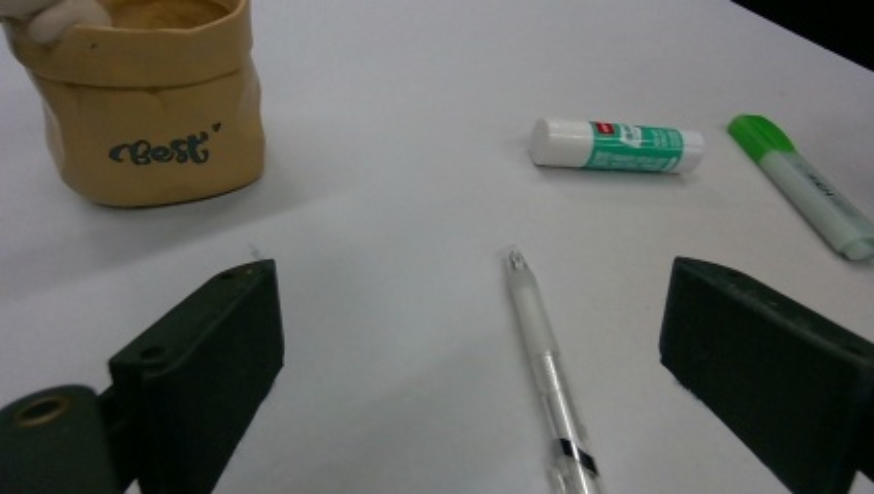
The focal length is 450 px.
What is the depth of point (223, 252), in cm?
18.3
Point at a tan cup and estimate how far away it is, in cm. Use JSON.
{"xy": [149, 97], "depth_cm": 15.2}
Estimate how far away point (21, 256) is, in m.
0.166
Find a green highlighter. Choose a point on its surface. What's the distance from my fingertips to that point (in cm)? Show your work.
Where the fingertips would meet: pixel (475, 276), depth ≈ 11.4 cm
Green highlighter: pixel (804, 186), depth ≈ 26.4 cm
Ahead = object depth - fingertip depth = 26.4 - 11.4 = 15.0 cm
Right of the fingertips ≈ 20.9 cm
Down from the fingertips ≈ -4.4 cm
Distance = √(ahead² + right² + down²) = √(15.0² + 20.9² + (-4.4)²) = 26.1 cm
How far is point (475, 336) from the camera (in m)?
0.177
